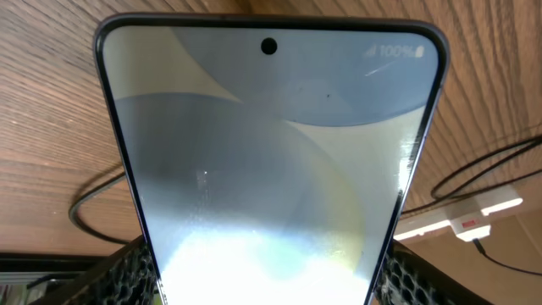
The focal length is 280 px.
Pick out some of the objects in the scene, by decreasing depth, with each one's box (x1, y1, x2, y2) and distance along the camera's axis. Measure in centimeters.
- white power strip: [394, 186, 523, 241], 43.5 cm
- black cable: [26, 273, 81, 290], 33.5 cm
- black cable: [69, 172, 130, 245], 22.9 cm

